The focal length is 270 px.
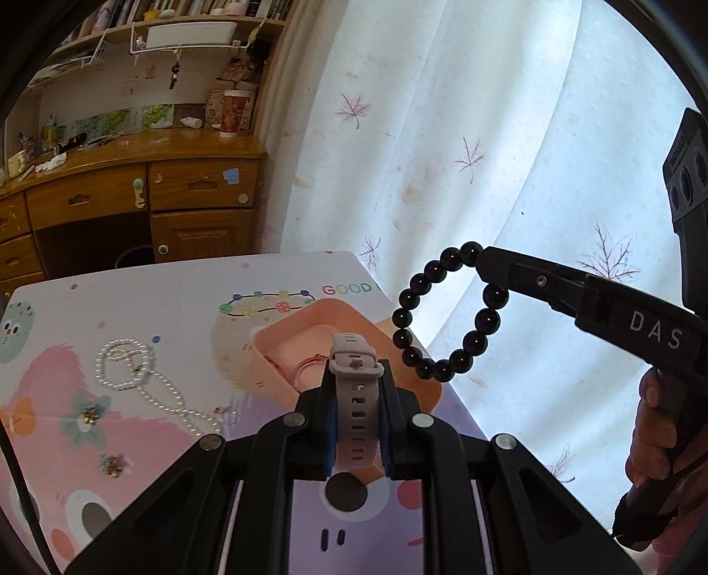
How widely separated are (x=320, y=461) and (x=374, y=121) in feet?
1.585

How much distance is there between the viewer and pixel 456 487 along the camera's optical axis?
50 millimetres

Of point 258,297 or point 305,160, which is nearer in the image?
point 258,297

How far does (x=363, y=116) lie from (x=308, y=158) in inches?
4.79

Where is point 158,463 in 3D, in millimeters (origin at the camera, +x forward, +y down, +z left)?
(162, 145, 172)

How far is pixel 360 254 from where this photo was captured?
487 mm

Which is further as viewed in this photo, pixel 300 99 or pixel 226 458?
pixel 300 99

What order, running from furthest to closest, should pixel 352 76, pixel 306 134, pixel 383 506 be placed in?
pixel 306 134 → pixel 352 76 → pixel 383 506

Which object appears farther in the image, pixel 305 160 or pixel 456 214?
pixel 305 160

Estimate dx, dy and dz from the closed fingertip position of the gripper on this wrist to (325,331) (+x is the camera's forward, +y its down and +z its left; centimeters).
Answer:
(20.9, 0.4, 3.4)

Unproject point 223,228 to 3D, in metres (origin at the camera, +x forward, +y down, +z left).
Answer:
(0.759, -0.225, 0.402)

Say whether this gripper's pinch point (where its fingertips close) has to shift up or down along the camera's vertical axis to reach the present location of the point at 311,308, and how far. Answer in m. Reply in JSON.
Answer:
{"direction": "up", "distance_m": 0.026}

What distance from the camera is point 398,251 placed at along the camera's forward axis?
38.3 centimetres

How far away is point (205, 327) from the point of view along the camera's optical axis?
28.9 cm

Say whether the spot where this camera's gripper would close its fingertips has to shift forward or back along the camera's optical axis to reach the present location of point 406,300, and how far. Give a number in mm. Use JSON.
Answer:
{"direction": "forward", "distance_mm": 40}

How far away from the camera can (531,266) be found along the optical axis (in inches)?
3.86

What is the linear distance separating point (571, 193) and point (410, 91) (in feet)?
1.042

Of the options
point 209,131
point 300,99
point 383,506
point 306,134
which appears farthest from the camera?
point 209,131

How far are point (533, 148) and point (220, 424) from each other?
1.502 feet

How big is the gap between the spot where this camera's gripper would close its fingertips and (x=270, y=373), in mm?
136

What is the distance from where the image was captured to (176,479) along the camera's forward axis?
4.9 cm

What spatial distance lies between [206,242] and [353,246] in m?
0.533

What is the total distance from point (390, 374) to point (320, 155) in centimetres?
42.5

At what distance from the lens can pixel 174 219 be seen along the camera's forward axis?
657 millimetres

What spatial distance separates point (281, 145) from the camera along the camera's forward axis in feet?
1.872

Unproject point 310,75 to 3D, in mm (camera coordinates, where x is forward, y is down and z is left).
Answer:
(434, -484, 91)

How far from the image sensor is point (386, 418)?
82 mm
